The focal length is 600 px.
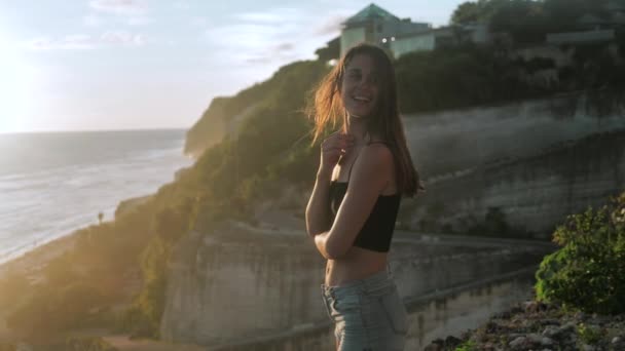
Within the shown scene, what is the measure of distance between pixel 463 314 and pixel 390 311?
12.3 m

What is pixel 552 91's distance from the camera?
2941cm

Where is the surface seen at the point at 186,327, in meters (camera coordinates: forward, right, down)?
(22.70, -4.77, 5.79)

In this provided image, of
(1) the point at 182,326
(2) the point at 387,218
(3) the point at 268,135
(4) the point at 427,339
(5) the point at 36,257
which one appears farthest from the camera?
(5) the point at 36,257

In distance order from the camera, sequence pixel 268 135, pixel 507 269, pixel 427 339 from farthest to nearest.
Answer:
pixel 268 135, pixel 507 269, pixel 427 339

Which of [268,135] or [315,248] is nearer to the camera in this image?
[315,248]

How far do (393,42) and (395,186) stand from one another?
33.2 meters

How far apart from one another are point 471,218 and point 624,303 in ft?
51.0

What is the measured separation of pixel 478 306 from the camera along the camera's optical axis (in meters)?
14.7

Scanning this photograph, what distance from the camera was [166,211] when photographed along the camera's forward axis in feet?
92.2

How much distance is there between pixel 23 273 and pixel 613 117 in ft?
108

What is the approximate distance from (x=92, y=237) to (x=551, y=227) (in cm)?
2719

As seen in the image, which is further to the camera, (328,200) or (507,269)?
(507,269)

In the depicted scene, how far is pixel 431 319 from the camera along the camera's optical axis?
14.8m

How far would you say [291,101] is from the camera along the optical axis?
34219 millimetres

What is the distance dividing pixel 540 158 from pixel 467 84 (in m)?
7.62

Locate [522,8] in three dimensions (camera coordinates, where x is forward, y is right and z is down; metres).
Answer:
(35.03, 12.30, -9.77)

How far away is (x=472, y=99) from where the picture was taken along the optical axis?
28609mm

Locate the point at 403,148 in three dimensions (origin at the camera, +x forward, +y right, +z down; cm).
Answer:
(321, 49, -15)

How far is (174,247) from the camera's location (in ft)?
77.4

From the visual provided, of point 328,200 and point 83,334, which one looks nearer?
point 328,200

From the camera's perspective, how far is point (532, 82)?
2945cm

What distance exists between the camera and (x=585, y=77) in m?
29.3
